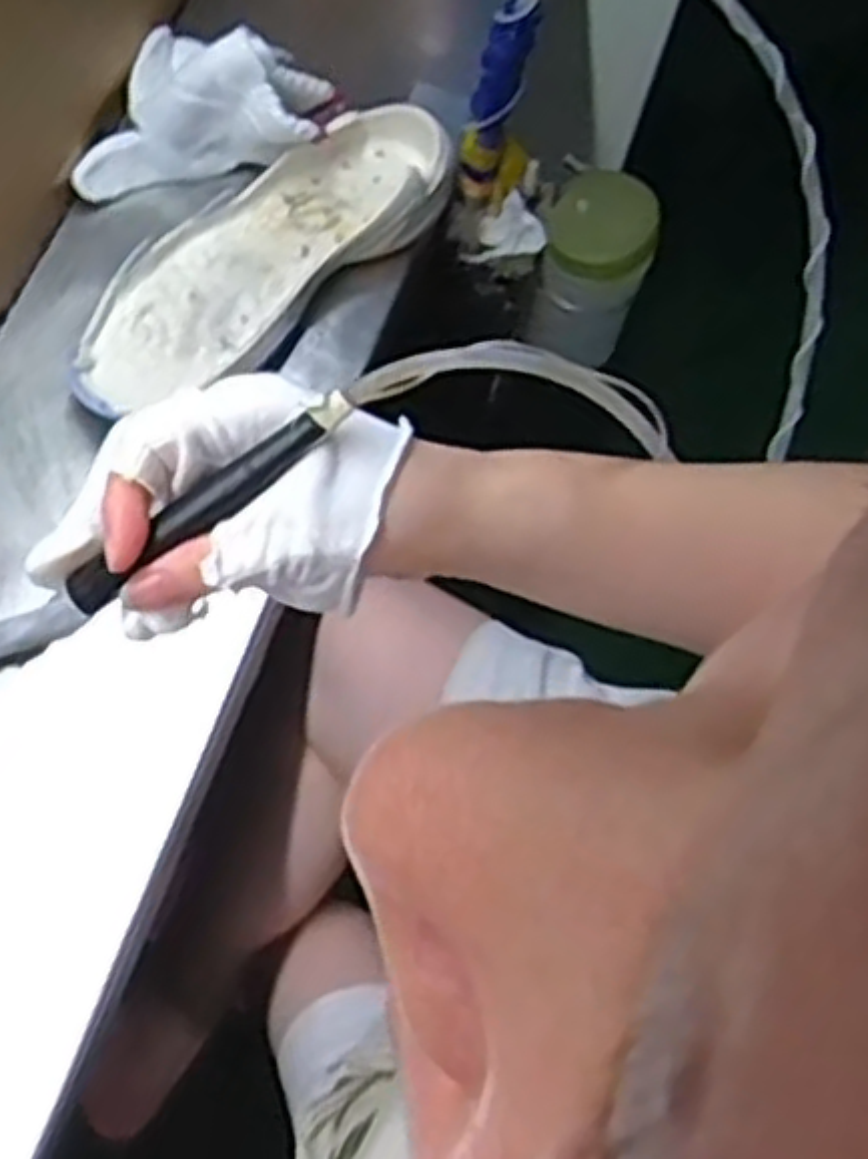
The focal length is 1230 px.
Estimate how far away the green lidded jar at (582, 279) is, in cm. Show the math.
Edges: (621, 171), (552, 352)
Physical size ≈ 13.7 cm
Size in pixels = √((621 − 552)² + (352 − 171)²) = 194 px
Depth = focal length × physical size / size in pixels = 1230 × 13.7 / 194 = 86.9 cm
